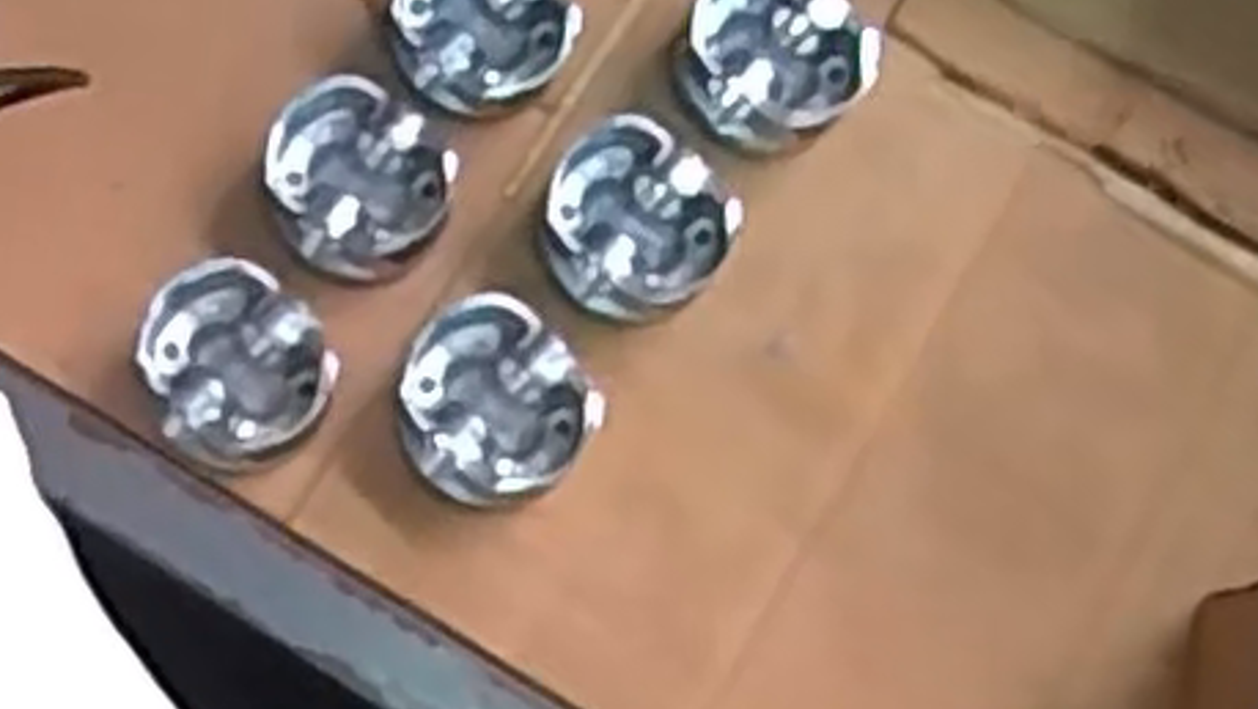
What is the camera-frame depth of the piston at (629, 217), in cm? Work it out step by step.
Edges: (691, 147), (569, 299)
Real size parallel to the image plane ~ 9.0 cm
Size in the image = sqrt((691 - 569)**2 + (299 - 147)**2) = 195 px
Focal length ~ 1900 px
Depth = focal length * real size / size in the image = 1900 * 9.0 / 195 = 87.7 cm
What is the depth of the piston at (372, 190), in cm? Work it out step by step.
Edges: (356, 73), (356, 284)
Real size parallel to the image plane ~ 9.7 cm
Size in the image = 284 - 73 = 211 px
Depth = focal length * real size / size in the image = 1900 * 9.7 / 211 = 87.3 cm
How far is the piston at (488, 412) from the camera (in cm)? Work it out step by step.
Edges: (418, 331), (563, 476)
Real size parallel to the image plane ~ 9.1 cm
Size in the image = sqrt((563 - 418)**2 + (476 - 331)**2) = 205 px
Depth = focal length * real size / size in the image = 1900 * 9.1 / 205 = 84.3 cm
